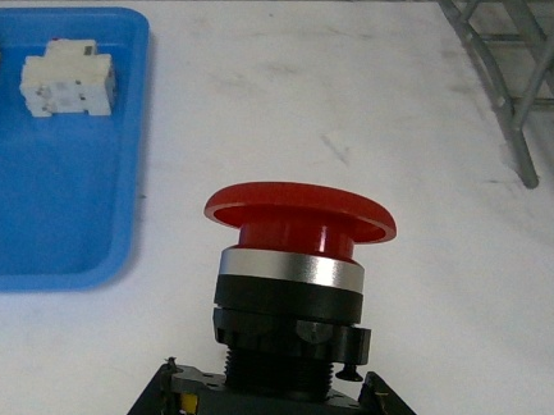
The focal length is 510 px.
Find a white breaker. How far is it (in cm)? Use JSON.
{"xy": [69, 80], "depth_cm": 45.4}
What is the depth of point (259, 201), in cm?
8.7
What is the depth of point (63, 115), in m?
0.472
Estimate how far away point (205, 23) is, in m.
0.554
